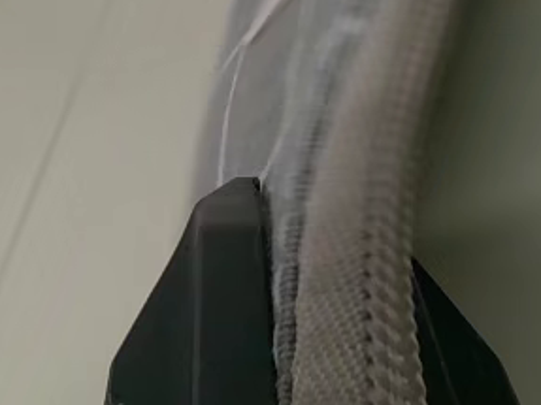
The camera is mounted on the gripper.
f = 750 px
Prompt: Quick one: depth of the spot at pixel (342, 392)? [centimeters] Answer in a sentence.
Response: The distance from the camera to the spot at pixel (342, 392) is 6.1 cm.

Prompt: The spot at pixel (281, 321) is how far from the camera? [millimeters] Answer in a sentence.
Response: The spot at pixel (281, 321) appears at a camera distance of 66 mm.

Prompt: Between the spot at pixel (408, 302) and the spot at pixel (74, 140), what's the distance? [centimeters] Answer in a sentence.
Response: The Euclidean distance from the spot at pixel (408, 302) to the spot at pixel (74, 140) measures 27.1 cm.

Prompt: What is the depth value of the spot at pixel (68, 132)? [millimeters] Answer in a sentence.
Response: The camera is separated from the spot at pixel (68, 132) by 328 mm.

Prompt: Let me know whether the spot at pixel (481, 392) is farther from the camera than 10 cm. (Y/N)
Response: N

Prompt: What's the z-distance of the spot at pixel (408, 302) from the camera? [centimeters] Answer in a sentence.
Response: From where the picture was taken, the spot at pixel (408, 302) is about 6.7 cm away.

